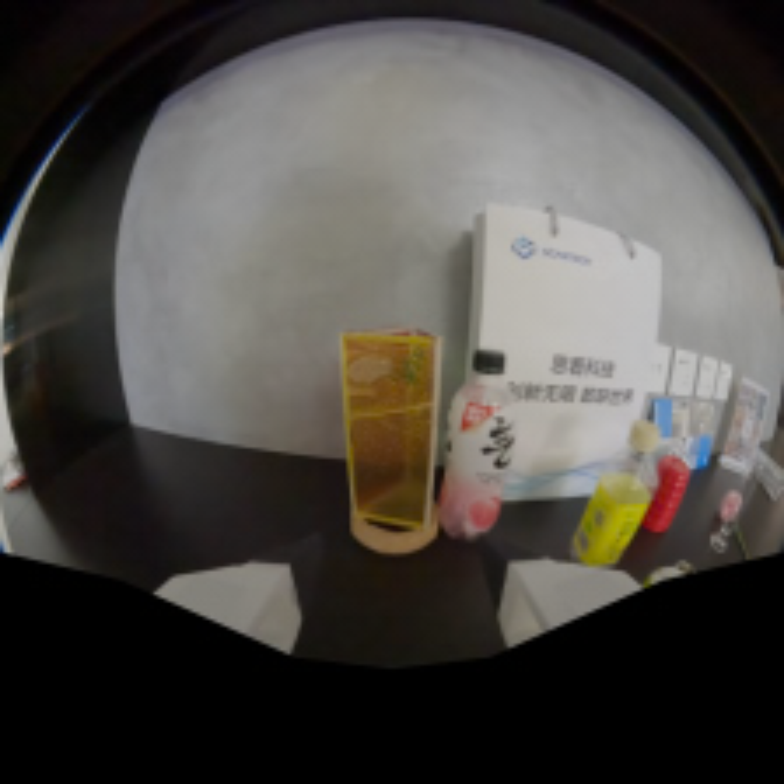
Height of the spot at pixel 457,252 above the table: 0.32 m
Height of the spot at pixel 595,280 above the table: 0.29 m
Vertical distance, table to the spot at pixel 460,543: 0.00 m
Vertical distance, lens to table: 0.26 m
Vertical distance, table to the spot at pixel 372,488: 0.07 m
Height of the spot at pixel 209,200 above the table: 0.45 m
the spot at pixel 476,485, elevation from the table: 0.08 m
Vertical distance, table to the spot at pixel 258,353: 0.17 m
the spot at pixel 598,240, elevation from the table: 0.34 m
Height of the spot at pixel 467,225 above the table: 0.36 m
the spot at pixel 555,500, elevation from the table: 0.00 m
